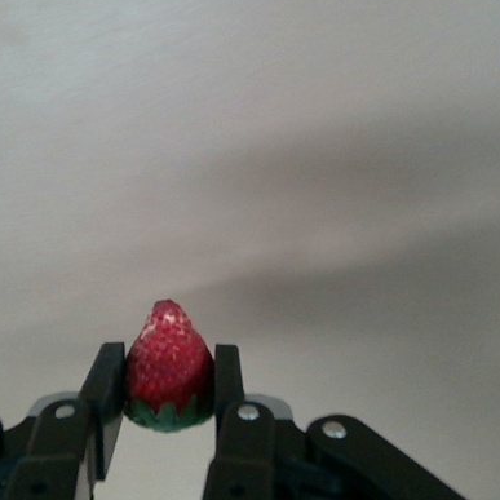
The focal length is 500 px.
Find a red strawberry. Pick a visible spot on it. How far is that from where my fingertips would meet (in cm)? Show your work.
Where the fingertips would meet: pixel (171, 373), depth ~ 16.4 cm
Red strawberry: pixel (168, 361), depth ~ 14.4 cm
Ahead = object depth - fingertip depth = 14.4 - 16.4 = -2.0 cm
Right of the fingertips ~ 0.0 cm
Down from the fingertips ~ -1.1 cm
Straight-line distance = sqrt(ahead**2 + right**2 + down**2) = sqrt((-2.0)**2 + 0.0**2 + (-1.1)**2) = 2.3 cm
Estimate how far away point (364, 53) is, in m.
0.22
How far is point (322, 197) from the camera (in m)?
0.23
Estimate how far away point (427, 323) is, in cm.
24.0
